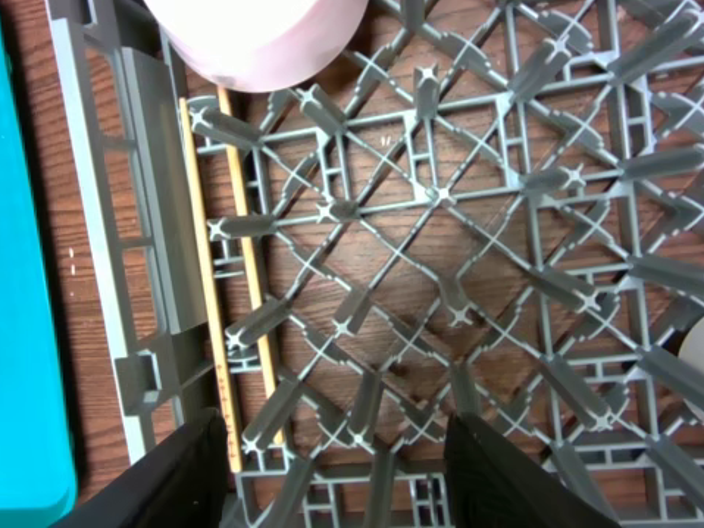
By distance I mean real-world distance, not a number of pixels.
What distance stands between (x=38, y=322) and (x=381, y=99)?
0.955ft

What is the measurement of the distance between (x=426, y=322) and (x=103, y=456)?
0.859 feet

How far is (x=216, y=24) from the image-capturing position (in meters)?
0.210

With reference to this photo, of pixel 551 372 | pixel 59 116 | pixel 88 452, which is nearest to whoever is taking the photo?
pixel 551 372

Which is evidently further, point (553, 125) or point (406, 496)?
point (406, 496)

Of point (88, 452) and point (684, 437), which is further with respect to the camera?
point (88, 452)

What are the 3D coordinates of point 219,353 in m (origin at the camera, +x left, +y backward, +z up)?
(0.084, -0.302, -0.057)

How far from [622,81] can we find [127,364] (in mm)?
295

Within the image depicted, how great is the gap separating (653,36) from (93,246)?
27.1 centimetres

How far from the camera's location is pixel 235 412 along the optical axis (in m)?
0.311

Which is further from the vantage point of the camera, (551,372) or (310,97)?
(551,372)

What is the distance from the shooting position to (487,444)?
76 millimetres

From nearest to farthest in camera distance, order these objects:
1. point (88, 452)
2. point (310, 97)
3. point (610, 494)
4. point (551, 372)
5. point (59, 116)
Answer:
point (310, 97)
point (551, 372)
point (610, 494)
point (59, 116)
point (88, 452)

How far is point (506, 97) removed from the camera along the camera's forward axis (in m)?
0.269

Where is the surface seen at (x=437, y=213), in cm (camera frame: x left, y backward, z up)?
(-5.2, -29.3, 3.0)

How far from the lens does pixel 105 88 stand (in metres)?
0.317

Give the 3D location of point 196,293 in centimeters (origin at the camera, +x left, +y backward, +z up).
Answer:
(9.6, -29.0, -1.8)

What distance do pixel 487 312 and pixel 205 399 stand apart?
0.185 metres

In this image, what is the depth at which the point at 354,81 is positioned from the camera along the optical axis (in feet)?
0.946

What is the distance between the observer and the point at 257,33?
0.210 metres

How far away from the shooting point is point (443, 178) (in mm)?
287

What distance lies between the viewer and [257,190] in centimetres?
30.2

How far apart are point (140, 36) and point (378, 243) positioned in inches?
7.52
